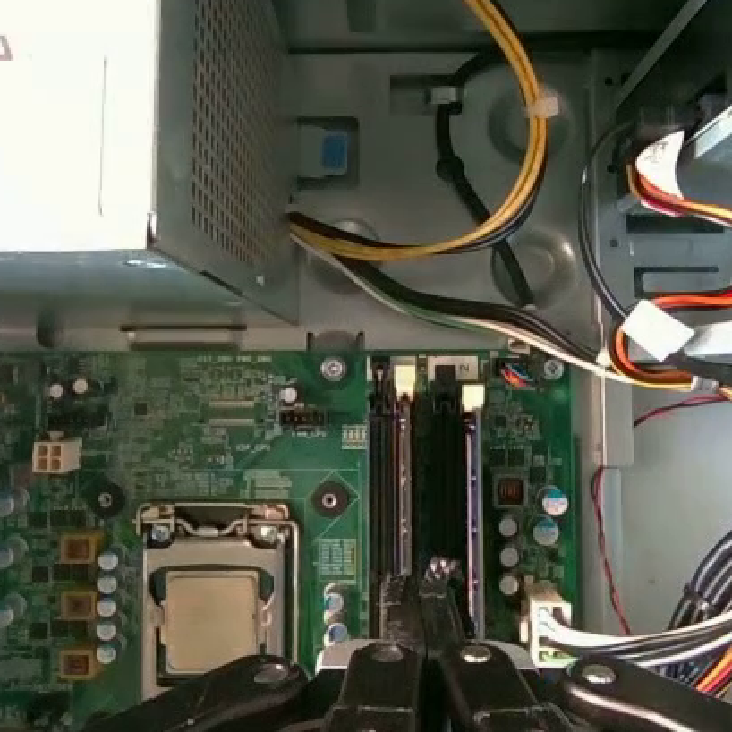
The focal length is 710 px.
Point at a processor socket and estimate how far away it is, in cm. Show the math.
Position in the image: (219, 561)
Opposite edges: (144, 600), (296, 596)
Apparent size = sqrt((296 - 144)^2 + (600 - 596)^2) = 152 px
Actual size ≈ 5.0 cm
Depth = focal length * actual size / apparent size = 710 * 5.0 / 152 = 23.4 cm
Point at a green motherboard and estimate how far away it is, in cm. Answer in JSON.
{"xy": [63, 466], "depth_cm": 22.8}
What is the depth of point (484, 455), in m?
0.235
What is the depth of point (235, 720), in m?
0.093
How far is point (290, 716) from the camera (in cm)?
9.8
